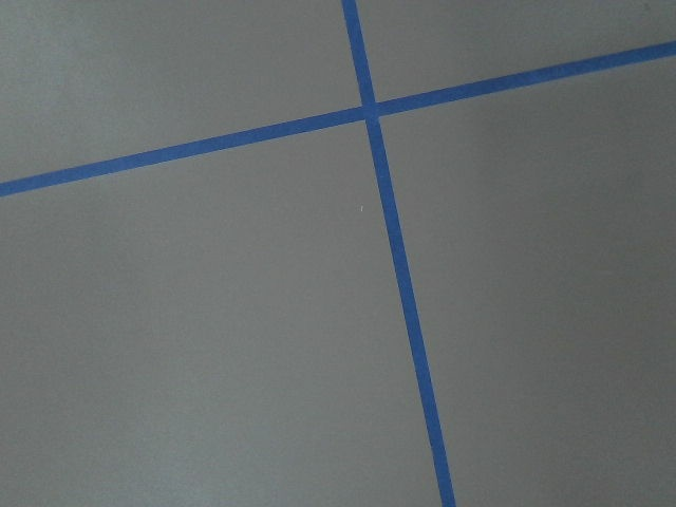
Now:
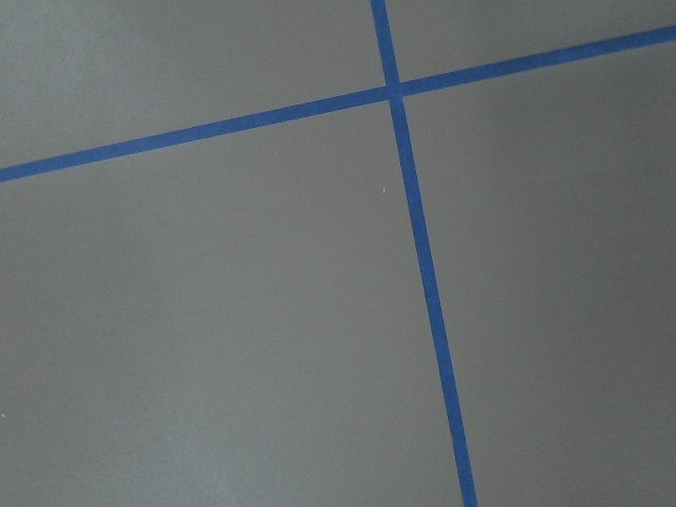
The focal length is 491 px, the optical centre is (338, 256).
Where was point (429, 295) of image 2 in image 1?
[407, 311]
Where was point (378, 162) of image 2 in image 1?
[356, 180]
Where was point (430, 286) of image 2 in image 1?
[408, 303]
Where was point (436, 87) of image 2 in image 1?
[412, 106]
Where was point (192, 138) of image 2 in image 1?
[171, 158]
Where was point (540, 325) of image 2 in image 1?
[516, 340]
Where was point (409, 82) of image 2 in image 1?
[385, 102]
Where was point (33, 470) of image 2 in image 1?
[11, 492]
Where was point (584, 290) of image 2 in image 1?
[559, 305]
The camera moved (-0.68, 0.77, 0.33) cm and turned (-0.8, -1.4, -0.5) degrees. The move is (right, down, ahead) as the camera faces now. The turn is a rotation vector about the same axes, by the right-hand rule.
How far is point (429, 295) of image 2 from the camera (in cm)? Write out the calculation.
Match in image 1: (407, 311)
Lens distortion: small
Without the rotation = (407, 311) rotated by (0.8, 1.4, 0.5) degrees = (419, 305)
Parallax in x = 419 - 429 = -10 px
Pixels from centre = 419 - 338 = 81 px
Depth = (focal length · move right - pixels from centre · move ahead) / parallax = (491 · (-0.68) - 81 · 0.33) / (-10) = (-333.88 - 26.73) / (-10) = -360.61 / (-10) = 36.1 cm
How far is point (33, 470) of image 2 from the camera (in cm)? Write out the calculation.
Match in image 1: (11, 492)
Lens distortion: small
Without the rotation = (11, 492) rotated by (0.8, 1.4, 0.5) degrees = (28, 477)
Parallax in y = 477 - 470 = 7 px, too small to triangulate
Estimated depth ≈ 38.1 cm
